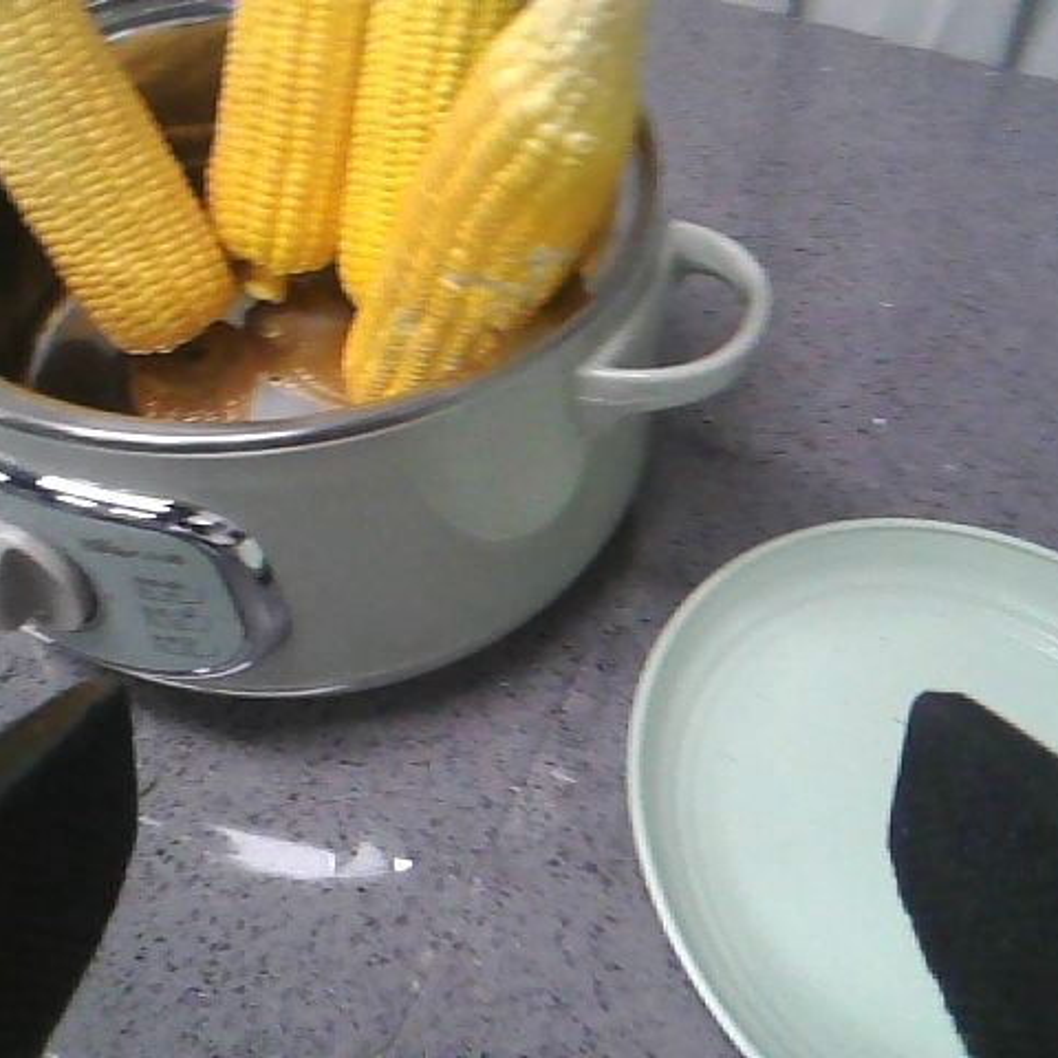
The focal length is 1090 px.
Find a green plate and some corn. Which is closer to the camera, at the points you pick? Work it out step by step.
Green plate: at (783, 677), depth ≈ 35.6 cm
Corn: at (54, 111), depth ≈ 32.1 cm
Depths: 32.1 < 35.6
Closer: corn
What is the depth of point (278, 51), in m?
0.349
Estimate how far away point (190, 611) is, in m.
0.279
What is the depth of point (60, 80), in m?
0.320
